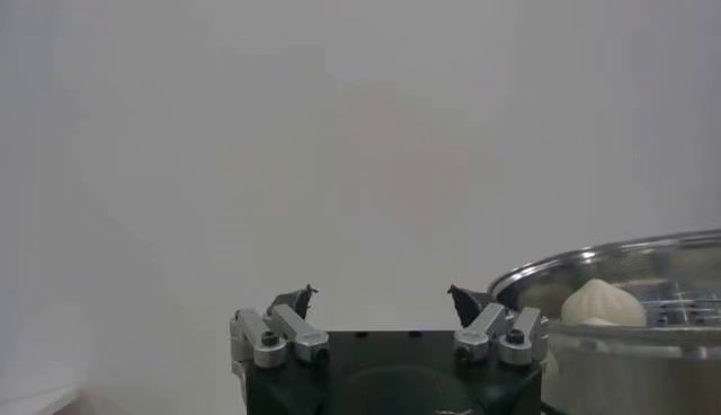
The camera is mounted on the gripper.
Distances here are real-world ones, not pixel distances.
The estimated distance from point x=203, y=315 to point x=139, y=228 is 7.2 inches.
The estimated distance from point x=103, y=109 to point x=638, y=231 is 38.1 inches.
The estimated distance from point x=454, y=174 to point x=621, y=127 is 12.8 inches.
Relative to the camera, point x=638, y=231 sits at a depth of 26.7 inches.
